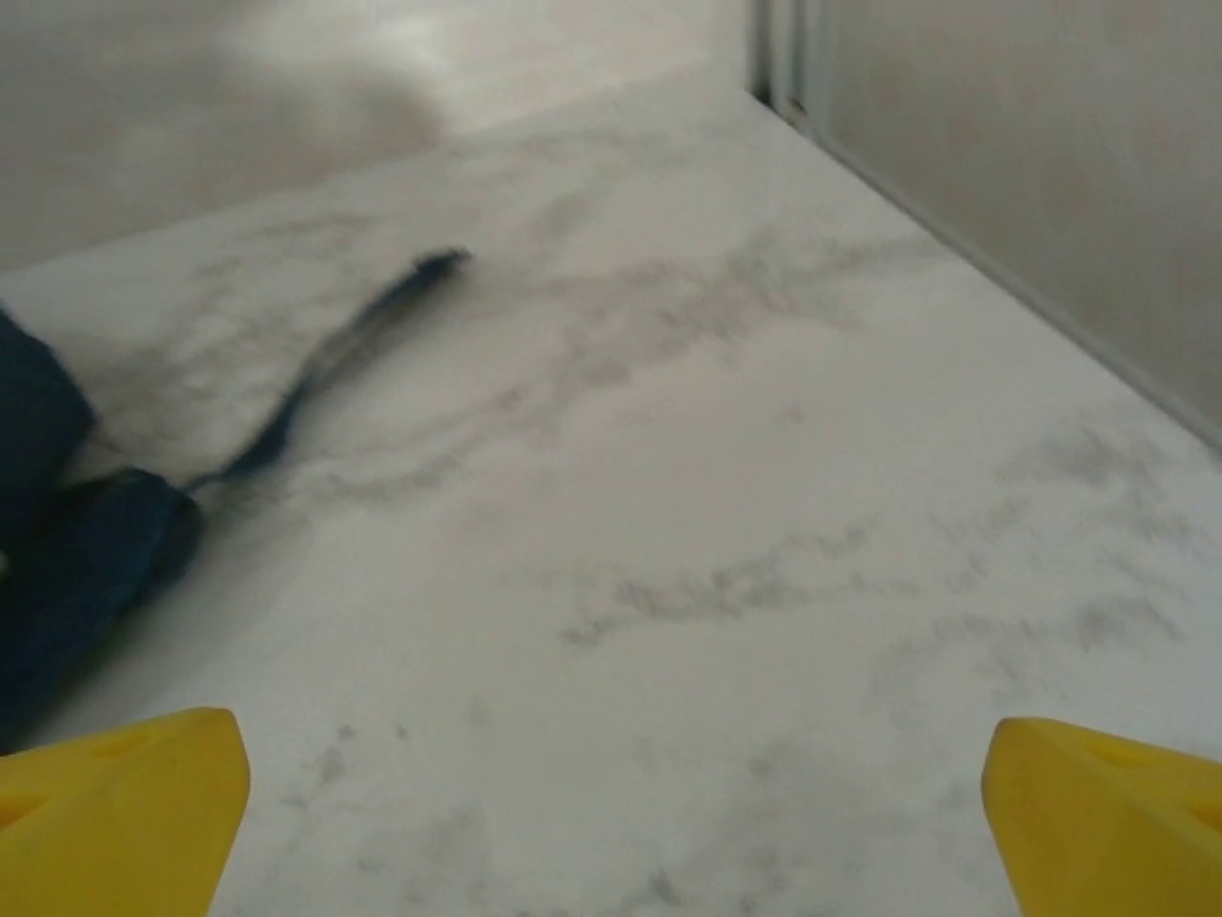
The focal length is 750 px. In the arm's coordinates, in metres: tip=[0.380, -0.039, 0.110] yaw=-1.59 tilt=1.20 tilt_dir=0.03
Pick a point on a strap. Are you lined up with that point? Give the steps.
Strap: pixel (325, 363)
Where the gripper would land, going straight down: below the image
Error right in the image ≈ -0.135 m
Error up in the image ≈ 0.208 m
Image right, in the arm's axes = (cos(yaw), sin(yaw)) = (cos(-1.59), sin(-1.59)) = (-0.019, -1.000)
Image up, in the arm's axes = (-sin(yaw), cos(yaw)) = (1.000, -0.019)
Move = error right · image right + error up · image up = -0.135 · (-0.019, -1.000) + 0.208 · (1.000, -0.019) = (0.211, 0.131) m
Goal = tip + move = (0.380, -0.039) + (0.211, 0.131) = (0.591, 0.092) m
Distance to move = √(0.211² + 0.131²) = 0.248 m
Lined up (within 0.02 m)? 0.248 ≥ 0.02, so no
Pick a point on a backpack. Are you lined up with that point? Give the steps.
Backpack: pixel (77, 554)
Where the gripper would land, going straight down: below the image
Error right in the image ≈ -0.170 m
Error up in the image ≈ 0.094 m
Image right, in the arm's axes = (cos(yaw), sin(yaw)) = (cos(-1.59), sin(-1.59)) = (-0.019, -1.000)
Image up, in the arm's axes = (-sin(yaw), cos(yaw)) = (1.000, -0.019)
Move = error right · image right + error up · image up = -0.170 · (-0.019, -1.000) + 0.094 · (1.000, -0.019) = (0.097, 0.168) m
Goal = tip + move = (0.380, -0.039) + (0.097, 0.168) = (0.477, 0.129) m
Distance to move = √(0.097² + 0.168²) = 0.194 m
Lined up (within 0.02 m)? 0.194 ≥ 0.02, so no
